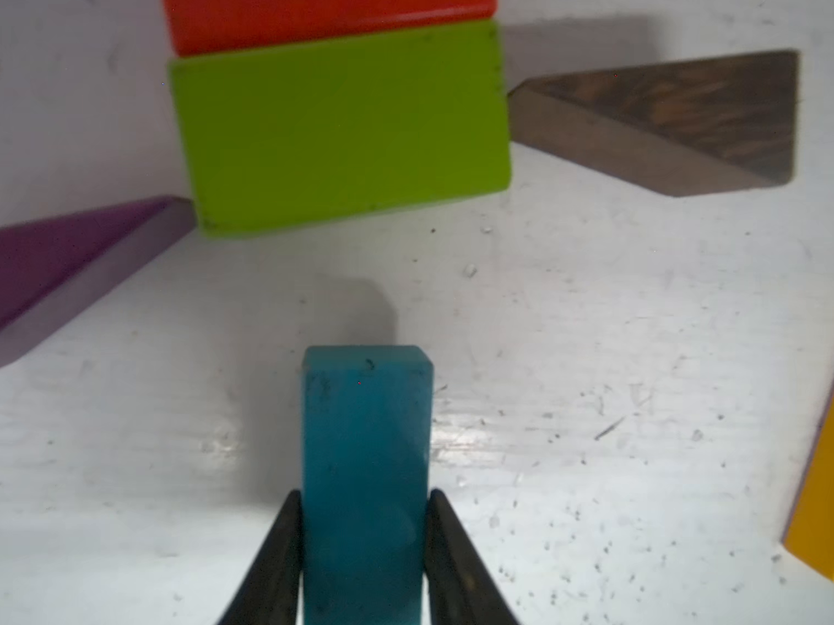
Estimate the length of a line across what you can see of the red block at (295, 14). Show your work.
Actual span: about 5.8 cm
Edges: (167, 14), (492, 14)
Span in pixels = 492 - 167 = 325 px
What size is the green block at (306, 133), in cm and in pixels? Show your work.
Actual span: about 6.0 cm
Edges: (184, 149), (506, 107)
Span in pixels = sqrt((506 - 184)^2 + (149 - 107)^2) = 325 px
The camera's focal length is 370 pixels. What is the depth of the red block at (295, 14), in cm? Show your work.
Depth = focal length * actual span / span in pixels = 370 * 5.8 / 325 = 6.6 cm
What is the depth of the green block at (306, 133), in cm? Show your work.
Depth = focal length * actual span / span in pixels = 370 * 6.0 / 325 = 6.8 cm
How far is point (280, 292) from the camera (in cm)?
10.1
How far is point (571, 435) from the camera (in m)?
0.116
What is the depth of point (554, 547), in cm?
12.2
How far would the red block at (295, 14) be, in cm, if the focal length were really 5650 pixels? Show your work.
Depth = focal length * actual span / span in pixels = 5650 * 5.8 / 325 = 100.8 cm
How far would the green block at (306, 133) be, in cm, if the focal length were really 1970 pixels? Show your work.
Depth = focal length * actual span / span in pixels = 1970 * 6.0 / 325 = 36.4 cm
